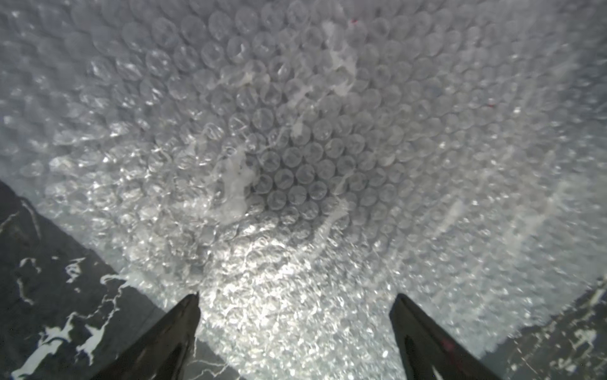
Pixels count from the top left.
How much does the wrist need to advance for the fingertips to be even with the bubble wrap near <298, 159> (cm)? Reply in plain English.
Along the tool axis, the bubble wrap near <298, 159> sits beyond the tool tip by 3.9cm.
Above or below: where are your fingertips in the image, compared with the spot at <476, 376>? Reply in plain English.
In the image, the fingertips are above the spot at <476, 376>.
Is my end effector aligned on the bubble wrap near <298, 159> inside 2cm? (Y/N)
N
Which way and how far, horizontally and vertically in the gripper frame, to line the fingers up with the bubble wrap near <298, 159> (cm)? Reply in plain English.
To center the bubble wrap near <298, 159> on the tool axis, the gripper moves 0.1cm right and 5.1cm up.
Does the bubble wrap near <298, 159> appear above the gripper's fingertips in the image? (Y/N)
Y.
